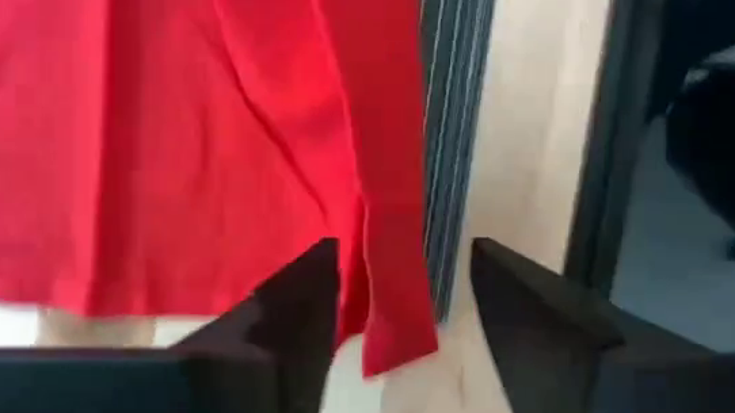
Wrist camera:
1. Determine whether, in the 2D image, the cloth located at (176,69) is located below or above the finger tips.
above
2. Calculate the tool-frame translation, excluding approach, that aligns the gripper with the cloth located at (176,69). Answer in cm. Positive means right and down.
(-8.3, -3.8)
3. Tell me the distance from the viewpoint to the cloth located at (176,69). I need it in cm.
16.8
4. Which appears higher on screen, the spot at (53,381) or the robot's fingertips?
the robot's fingertips
